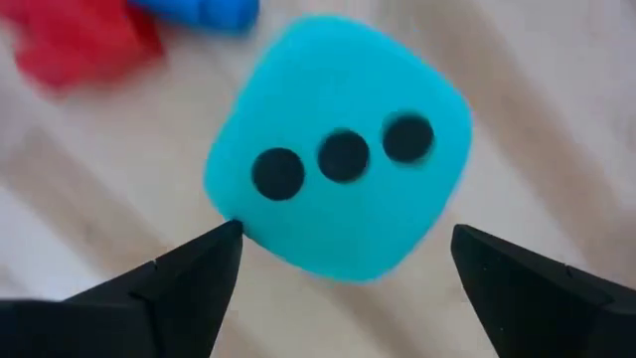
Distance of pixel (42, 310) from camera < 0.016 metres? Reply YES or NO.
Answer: NO.
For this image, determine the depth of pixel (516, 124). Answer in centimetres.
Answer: 18.8 centimetres.
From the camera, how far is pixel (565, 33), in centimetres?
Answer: 18.3 centimetres.
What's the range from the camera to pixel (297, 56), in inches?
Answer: 4.1 inches.
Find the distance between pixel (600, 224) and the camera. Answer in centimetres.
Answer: 19.7 centimetres.
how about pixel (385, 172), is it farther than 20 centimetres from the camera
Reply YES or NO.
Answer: NO.
